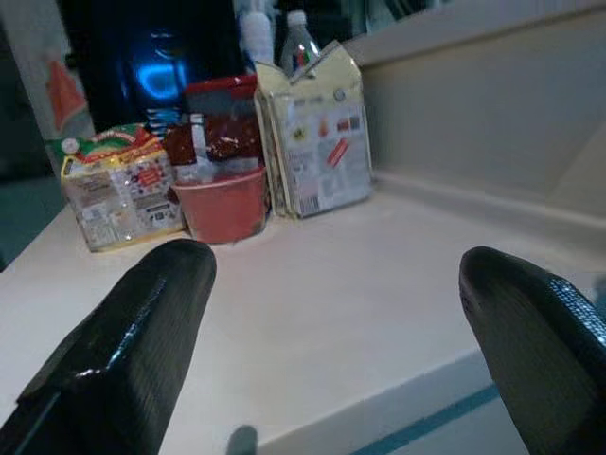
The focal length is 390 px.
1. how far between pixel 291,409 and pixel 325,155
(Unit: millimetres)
roughly 348mm
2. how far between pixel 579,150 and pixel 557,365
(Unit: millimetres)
roughly 314mm
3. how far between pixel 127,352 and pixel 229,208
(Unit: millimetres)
roughly 389mm
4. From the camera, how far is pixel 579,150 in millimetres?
roughly 311mm
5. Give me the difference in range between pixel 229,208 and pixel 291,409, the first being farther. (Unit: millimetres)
roughly 231mm
